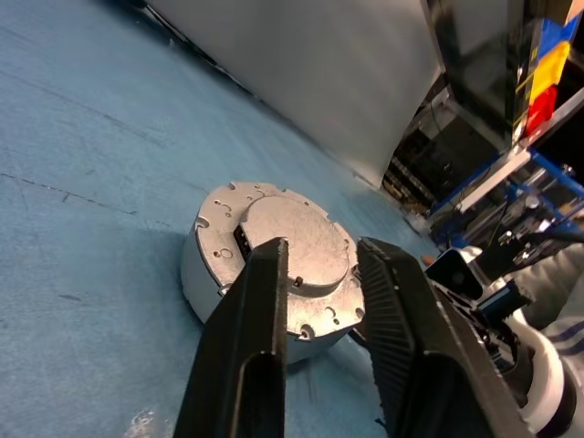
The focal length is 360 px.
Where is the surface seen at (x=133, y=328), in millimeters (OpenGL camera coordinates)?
(-59, -40, -135)

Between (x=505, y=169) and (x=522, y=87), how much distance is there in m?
0.327

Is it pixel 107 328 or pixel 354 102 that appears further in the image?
pixel 354 102

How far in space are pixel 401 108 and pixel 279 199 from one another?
0.859 m

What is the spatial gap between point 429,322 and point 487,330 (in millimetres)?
166

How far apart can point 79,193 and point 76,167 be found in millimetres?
20

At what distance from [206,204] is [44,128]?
3.78 inches

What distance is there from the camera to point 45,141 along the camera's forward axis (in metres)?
0.173

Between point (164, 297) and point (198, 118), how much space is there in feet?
0.826

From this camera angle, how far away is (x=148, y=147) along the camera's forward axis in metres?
0.244

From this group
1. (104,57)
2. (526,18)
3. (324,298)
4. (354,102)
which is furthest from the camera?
(354,102)

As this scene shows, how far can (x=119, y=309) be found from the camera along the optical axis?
13.5 centimetres

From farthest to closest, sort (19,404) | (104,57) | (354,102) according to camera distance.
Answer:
(354,102), (104,57), (19,404)

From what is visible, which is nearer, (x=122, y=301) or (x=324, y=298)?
(x=122, y=301)

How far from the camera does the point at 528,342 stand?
0.209 meters

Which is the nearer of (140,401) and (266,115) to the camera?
(140,401)

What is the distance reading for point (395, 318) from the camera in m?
0.068

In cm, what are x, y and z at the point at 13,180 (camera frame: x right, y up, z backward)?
(-11.2, 1.7, -14.3)

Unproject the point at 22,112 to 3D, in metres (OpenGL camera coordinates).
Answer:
(-0.134, 0.055, -0.177)

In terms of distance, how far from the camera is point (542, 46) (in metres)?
0.691

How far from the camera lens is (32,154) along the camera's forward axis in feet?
0.528

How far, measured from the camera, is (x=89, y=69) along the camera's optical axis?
0.866ft

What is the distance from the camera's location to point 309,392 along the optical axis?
17.9 centimetres
